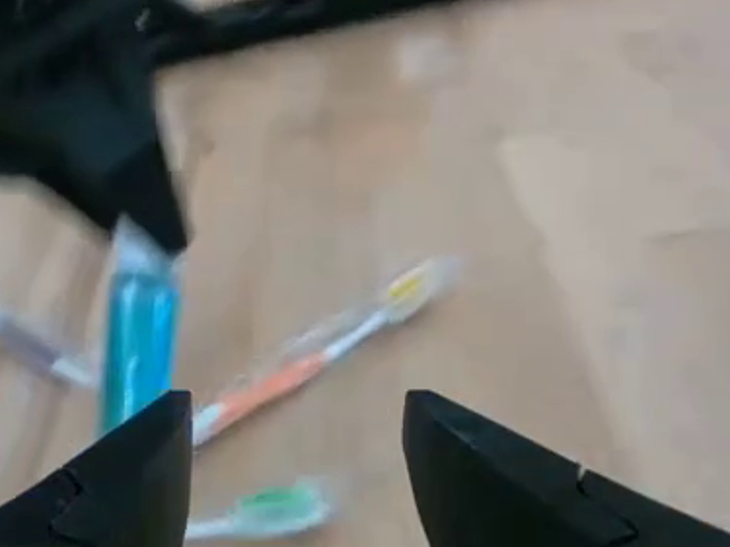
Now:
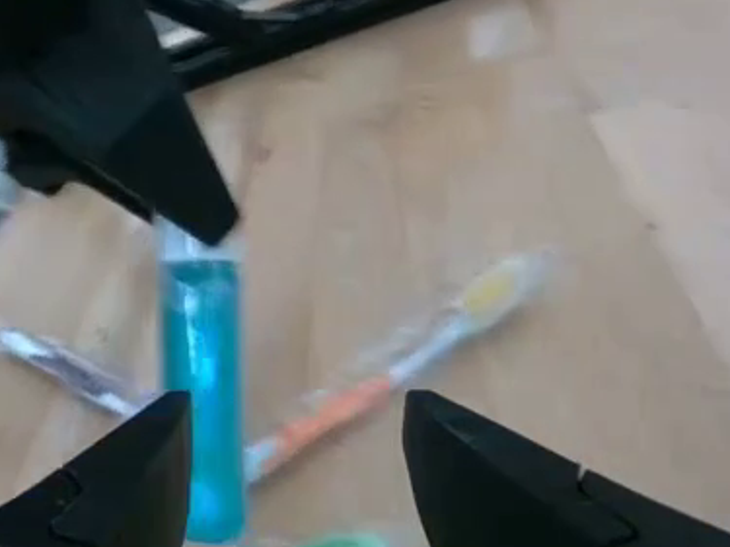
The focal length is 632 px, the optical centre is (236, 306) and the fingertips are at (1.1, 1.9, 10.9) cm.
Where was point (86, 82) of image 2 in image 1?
[86, 111]
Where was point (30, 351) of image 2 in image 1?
out of view
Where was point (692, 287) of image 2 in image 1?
[567, 295]
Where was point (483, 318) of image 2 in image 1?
[401, 311]
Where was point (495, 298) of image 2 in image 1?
[411, 295]
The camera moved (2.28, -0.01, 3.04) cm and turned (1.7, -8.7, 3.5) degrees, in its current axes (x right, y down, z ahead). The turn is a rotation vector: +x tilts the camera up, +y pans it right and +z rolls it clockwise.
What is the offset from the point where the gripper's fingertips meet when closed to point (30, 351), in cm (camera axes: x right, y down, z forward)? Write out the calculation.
Same point in image 1: out of view, so can't triangulate
Depth by eye ≈ 34.6 cm
Right of the camera = (x - centre x) · depth / focal length = (30 - 236) · 34.6 / 632 = -11.3 cm
Down from the camera = (y - centre y) · depth / focal length = (351 - 306) · 34.6 / 632 = 2.5 cm
Offset = (right, down, depth) - fingertips = (-11.3, 2.5, 34.6) - (1.1, 1.9, 10.9) = (-12.4, 0.6, 23.7) cm
Between the fingers? no
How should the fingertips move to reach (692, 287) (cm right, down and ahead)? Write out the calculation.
Same point in image 1: (567, 295)
Lens distortion: small
Corrected for the turn = (567, 295) rotated by (-1.7, 8.7, -3.5) degrees = (700, 288)
Parallax in x = 700 - 692 = 8 px, too small to triangulate
Depth by eye ≈ 22.1 cm
Right of the camera ≈ 16.1 cm
Down from the camera ≈ -0.7 cm
Offset = (right, down, depth) - fingertips = (16.1, -0.7, 22.1) - (1.1, 1.9, 10.9) = (15.0, -2.6, 11.2) cm
Between the fingers? no
